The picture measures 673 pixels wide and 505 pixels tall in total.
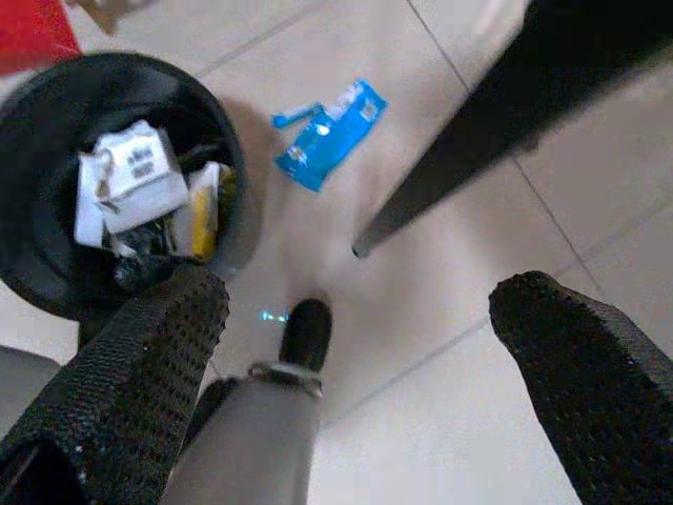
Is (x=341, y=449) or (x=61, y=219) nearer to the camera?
(x=61, y=219)

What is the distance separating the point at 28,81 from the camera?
40.9 centimetres

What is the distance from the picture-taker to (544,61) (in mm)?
91

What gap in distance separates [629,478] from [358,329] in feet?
1.911

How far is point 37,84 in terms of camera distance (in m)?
0.414

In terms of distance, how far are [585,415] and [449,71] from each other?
65.9cm

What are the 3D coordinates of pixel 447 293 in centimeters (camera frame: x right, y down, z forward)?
(17.0, 6.7, 63.8)

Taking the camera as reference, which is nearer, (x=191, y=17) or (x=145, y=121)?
(x=145, y=121)

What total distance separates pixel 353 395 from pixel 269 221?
0.290 meters

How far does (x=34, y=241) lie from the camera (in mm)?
450

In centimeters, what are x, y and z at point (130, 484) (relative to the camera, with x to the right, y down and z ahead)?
(-3.1, 3.6, 6.4)

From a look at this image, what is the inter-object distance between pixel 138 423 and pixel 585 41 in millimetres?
103

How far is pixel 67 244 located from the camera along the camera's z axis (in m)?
0.484

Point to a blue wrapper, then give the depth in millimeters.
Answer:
[328,132], 616 millimeters

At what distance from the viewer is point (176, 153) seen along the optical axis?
526mm

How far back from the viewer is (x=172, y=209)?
0.513 meters

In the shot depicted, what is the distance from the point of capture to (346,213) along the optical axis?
64.2 cm

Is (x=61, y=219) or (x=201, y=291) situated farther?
(x=61, y=219)
